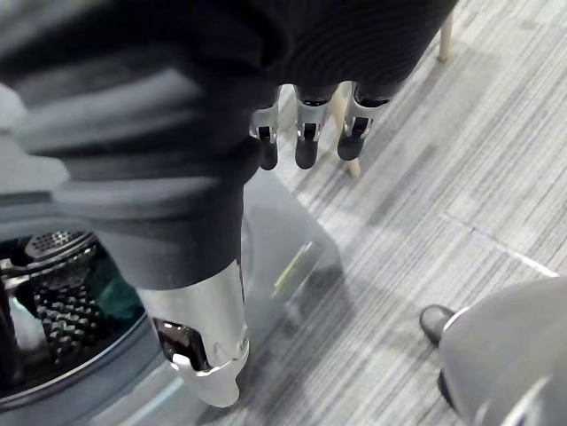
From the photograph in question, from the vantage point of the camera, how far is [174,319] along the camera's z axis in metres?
0.06

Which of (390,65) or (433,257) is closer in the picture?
(390,65)

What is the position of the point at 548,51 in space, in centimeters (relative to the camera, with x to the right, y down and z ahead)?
(59.0, -37.0, 56.0)

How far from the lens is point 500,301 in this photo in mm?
205

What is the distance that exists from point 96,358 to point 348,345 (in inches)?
17.51

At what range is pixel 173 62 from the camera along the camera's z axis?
0.04m

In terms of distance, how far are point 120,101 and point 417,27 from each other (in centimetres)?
6.8

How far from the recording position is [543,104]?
53.8 cm

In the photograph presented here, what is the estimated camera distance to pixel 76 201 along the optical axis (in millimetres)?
55

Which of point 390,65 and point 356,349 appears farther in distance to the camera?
point 356,349

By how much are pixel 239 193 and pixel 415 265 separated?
1.895ft

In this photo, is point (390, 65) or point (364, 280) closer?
point (390, 65)

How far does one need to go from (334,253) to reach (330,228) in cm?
6.2

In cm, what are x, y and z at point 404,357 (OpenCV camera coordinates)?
(24.4, 25.7, 51.2)

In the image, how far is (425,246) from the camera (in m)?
0.55

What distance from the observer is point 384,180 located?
24.69 inches

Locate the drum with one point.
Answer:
(53,292)

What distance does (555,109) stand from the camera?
0.53 metres
